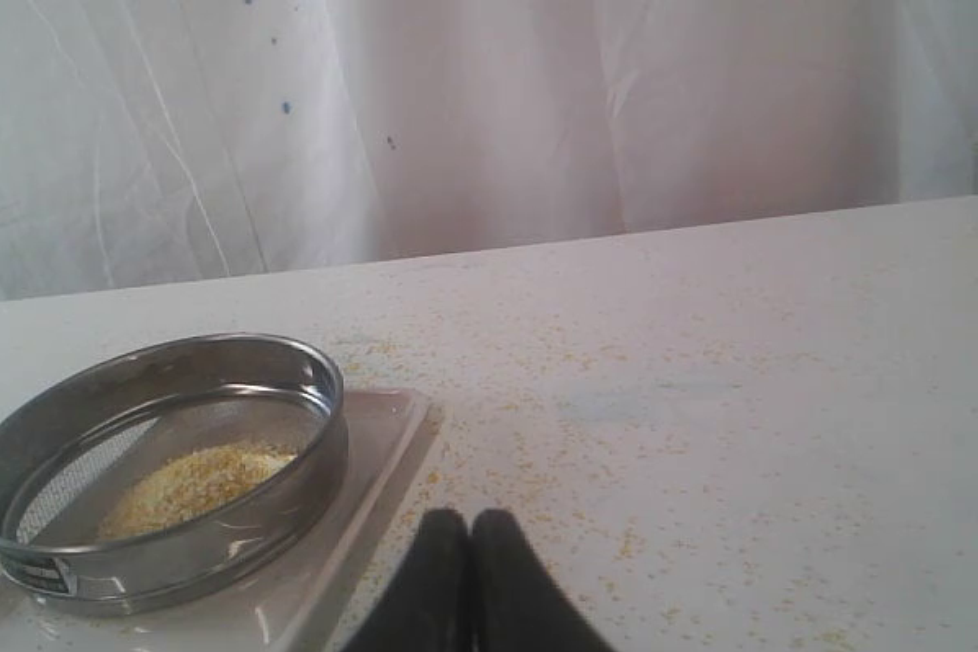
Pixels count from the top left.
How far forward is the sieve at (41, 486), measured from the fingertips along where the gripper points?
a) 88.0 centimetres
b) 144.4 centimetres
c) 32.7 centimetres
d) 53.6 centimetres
c
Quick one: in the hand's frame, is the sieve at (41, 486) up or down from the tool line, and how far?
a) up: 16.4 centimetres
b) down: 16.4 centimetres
b
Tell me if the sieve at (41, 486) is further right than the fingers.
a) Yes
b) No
b
